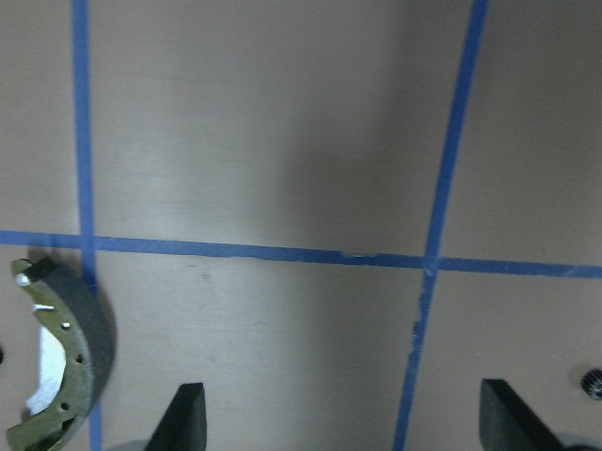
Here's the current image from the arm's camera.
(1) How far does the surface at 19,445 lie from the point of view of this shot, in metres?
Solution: Looks like 0.331 m.
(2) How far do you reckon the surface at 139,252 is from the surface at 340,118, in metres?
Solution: I'd say 0.164 m.
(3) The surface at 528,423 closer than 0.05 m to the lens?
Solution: No
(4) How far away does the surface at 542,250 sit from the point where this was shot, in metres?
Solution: It's 0.320 m away.
